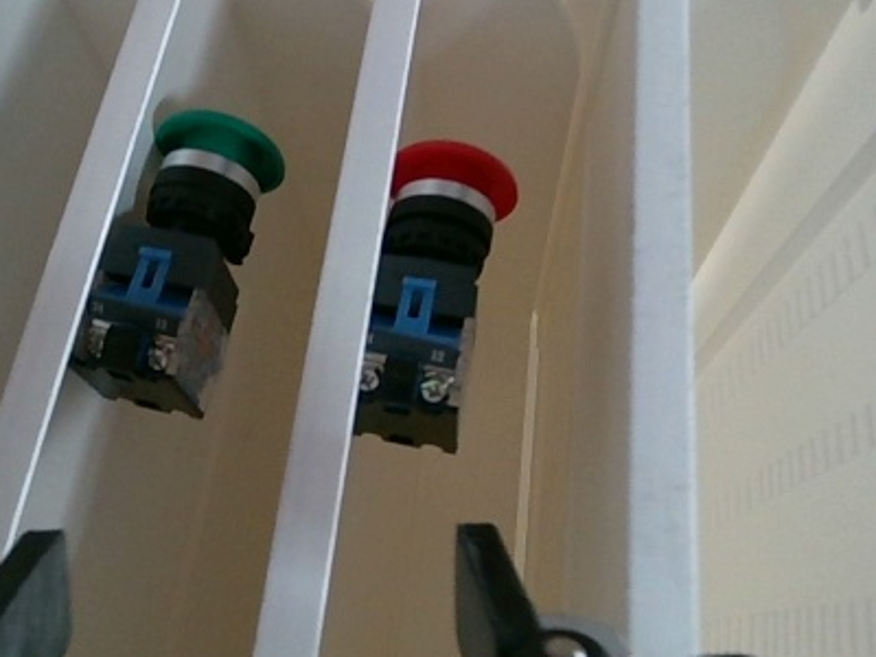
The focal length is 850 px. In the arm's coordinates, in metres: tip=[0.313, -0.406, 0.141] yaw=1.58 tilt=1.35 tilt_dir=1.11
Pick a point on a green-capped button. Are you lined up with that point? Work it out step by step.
Green-capped button: at (202, 255)
Going straight down, the gripper lands at: (264, 560)
Error right in the picture ≈ 0.063 m (as if seen from straight overhead; perspective puts the point's pixel left of the landing spot)
Error up in the picture ≈ 0.027 m
Picture right, in the arm's axes = (cos(yaw), sin(yaw)) = (cos(1.58), sin(1.58)) = (-0.009, 1.000)
Picture up, in the arm's axes = (-sin(yaw), cos(yaw)) = (-1.000, -0.009)
Move = error right · picture right + error up · picture up = 0.063 · (-0.009, 1.000) + 0.027 · (-1.000, -0.009) = (-0.028, 0.063) m
Target = tip + move = (0.313, -0.406) + (-0.028, 0.063) = (0.285, -0.343) m
Distance to move = √((-0.028)² + 0.063²) = 0.069 m
Lined up (within 0.02 m)? 0.069 ≥ 0.02, so no
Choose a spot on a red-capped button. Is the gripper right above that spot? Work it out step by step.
Red-capped button: at (445, 277)
Going straight down, the gripper lands at: (264, 560)
Error right in the picture ≈ 0.076 m
Error up in the picture ≈ 0.020 m
Picture right, in the arm's axes = (cos(yaw), sin(yaw)) = (cos(1.58), sin(1.58)) = (-0.009, 1.000)
Picture up, in the arm's axes = (-sin(yaw), cos(yaw)) = (-1.000, -0.009)
Move = error right · picture right + error up · picture up = 0.076 · (-0.009, 1.000) + 0.020 · (-1.000, -0.009) = (-0.021, 0.076) m
Target = tip + move = (0.313, -0.406) + (-0.021, 0.076) = (0.292, -0.330) m
Distance to move = √((-0.021)² + 0.076²) = 0.079 m
Lined up (within 0.02 m)? 0.079 ≥ 0.02, so no
